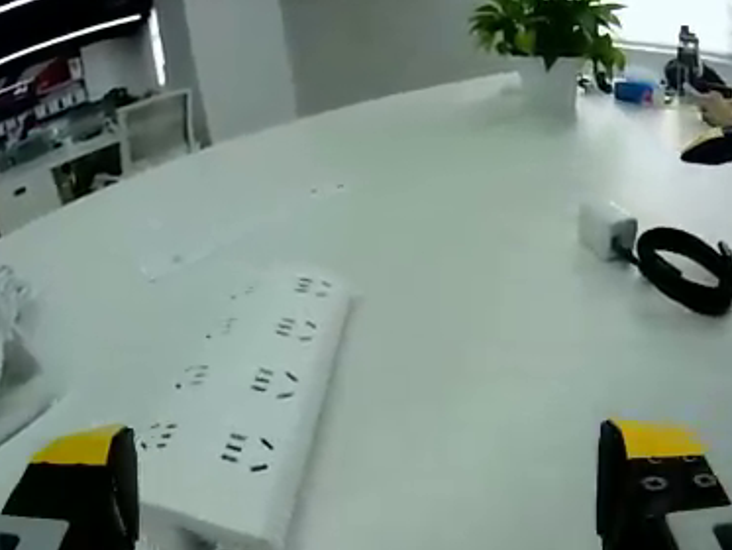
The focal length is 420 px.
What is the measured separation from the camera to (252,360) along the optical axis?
225 mm

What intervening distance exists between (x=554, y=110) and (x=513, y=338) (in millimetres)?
755

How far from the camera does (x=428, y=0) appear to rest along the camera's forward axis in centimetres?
228.1

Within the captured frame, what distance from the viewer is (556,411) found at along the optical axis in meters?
0.20

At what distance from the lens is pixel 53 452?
77 millimetres

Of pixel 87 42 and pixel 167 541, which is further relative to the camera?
pixel 87 42

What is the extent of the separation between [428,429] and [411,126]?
0.69m

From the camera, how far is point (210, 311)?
325mm

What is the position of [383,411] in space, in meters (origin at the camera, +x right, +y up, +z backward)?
(0.010, -0.075, -0.219)

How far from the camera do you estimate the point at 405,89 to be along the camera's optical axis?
2.80m

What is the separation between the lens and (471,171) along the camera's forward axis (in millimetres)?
519

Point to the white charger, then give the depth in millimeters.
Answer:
(607, 228), 292 millimeters

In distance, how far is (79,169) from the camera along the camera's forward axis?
1921mm

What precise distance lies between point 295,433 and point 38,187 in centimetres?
228.7

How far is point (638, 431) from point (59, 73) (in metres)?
5.95

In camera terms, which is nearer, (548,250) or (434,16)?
(548,250)

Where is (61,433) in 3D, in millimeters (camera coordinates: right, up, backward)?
(-204, -113, -213)

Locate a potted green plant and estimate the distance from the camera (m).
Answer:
(552, 30), 0.687 m

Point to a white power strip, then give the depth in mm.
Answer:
[246, 403], 199 mm

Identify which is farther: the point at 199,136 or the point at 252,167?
the point at 199,136
